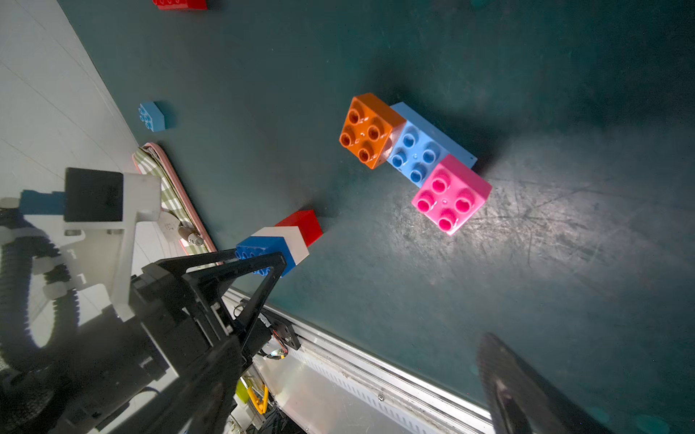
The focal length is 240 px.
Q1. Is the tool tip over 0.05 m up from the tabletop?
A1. Yes.

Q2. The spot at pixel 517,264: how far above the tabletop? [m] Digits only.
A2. 0.000

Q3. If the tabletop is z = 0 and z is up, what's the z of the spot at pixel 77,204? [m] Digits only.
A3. 0.166

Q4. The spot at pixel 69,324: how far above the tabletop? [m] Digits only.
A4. 0.197

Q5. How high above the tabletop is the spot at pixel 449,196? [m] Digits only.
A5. 0.039

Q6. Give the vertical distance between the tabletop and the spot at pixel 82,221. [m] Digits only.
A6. 0.168

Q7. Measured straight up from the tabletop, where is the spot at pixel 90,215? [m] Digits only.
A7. 0.164

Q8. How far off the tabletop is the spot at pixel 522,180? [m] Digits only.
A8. 0.000

